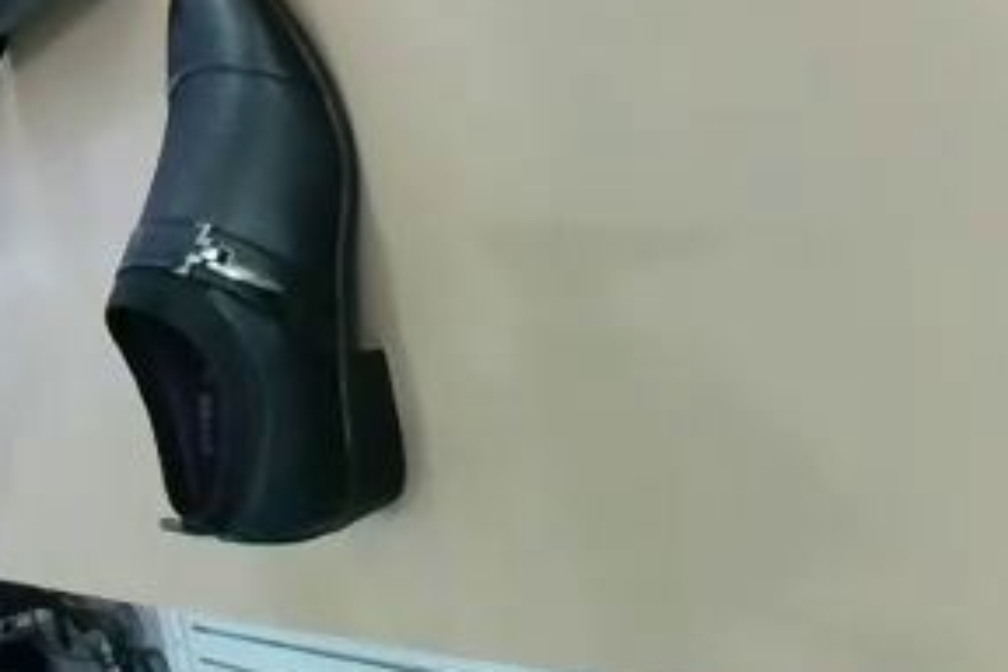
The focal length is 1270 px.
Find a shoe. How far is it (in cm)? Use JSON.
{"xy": [236, 285], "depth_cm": 51.2}
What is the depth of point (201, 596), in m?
0.748
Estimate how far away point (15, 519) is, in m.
0.982
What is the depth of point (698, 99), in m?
0.401
